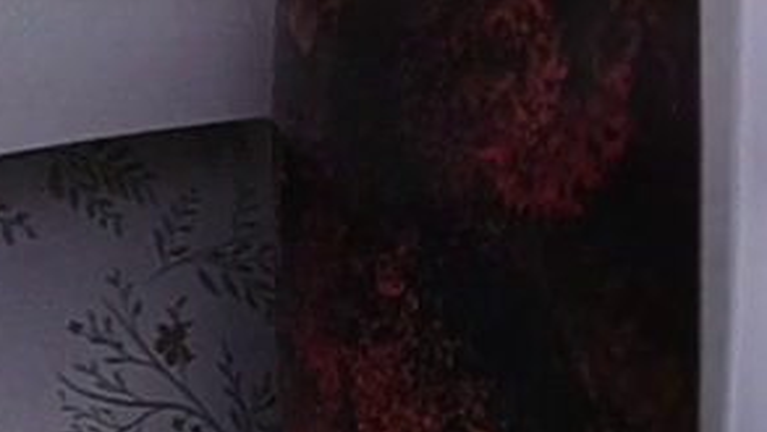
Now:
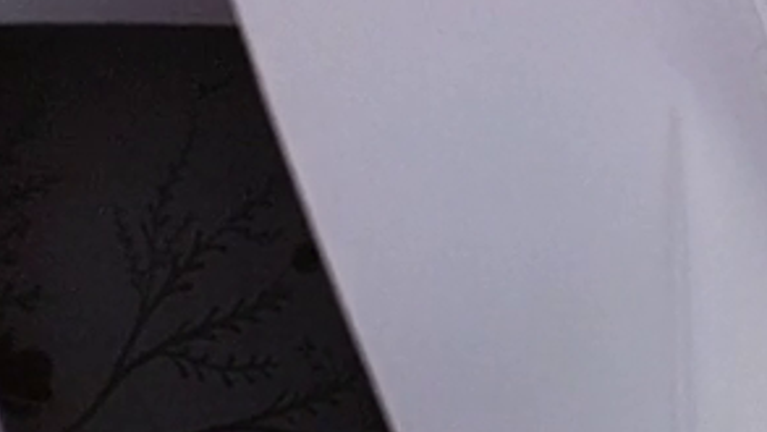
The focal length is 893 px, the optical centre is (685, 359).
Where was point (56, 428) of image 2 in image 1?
out of view
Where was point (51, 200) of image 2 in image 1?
out of view
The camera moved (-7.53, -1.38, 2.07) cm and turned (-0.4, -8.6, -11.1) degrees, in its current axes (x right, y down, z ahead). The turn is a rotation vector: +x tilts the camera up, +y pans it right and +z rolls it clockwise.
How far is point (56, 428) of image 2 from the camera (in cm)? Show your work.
Match in image 1: out of view, so can't triangulate
Depth by eye ≈ 10.5 cm
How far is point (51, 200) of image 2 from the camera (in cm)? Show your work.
Match in image 1: out of view, so can't triangulate
Depth by eye ≈ 10.5 cm
